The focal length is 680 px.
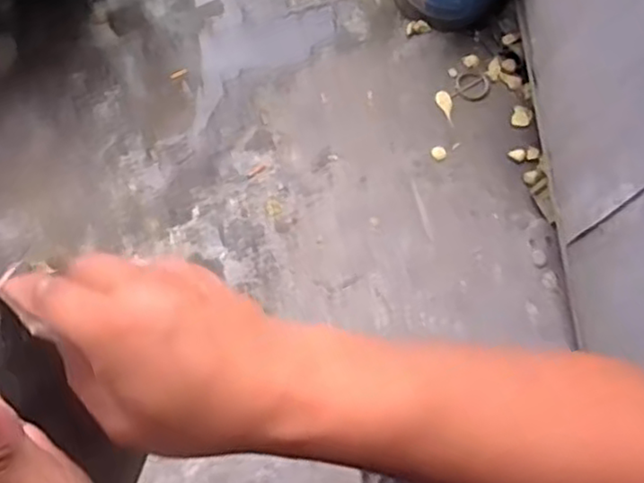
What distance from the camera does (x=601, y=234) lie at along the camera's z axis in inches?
52.06

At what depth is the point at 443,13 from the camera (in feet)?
5.926

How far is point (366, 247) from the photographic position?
1.584m

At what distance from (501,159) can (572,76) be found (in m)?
0.389

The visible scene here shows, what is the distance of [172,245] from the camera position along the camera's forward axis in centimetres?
155.6

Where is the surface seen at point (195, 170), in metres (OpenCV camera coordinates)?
(-0.319, -0.184, 1.651)

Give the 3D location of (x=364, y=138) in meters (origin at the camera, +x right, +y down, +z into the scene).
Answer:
(0.103, -0.272, 1.728)

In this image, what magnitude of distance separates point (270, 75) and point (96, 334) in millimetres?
1565

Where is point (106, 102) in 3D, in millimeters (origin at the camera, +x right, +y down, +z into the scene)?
(-565, -365, 1681)

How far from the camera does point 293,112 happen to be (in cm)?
172.1

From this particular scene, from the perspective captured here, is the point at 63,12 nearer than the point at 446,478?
No

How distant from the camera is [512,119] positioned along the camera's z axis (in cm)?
180.3

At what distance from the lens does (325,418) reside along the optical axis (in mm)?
287

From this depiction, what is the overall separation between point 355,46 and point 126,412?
5.376 ft

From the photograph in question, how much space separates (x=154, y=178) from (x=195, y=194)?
0.360 feet

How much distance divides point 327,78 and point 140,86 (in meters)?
0.497

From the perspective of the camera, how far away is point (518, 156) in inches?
69.54

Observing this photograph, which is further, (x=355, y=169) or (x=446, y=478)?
(x=355, y=169)

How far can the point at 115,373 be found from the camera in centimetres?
27.6

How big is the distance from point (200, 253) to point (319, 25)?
2.352 feet
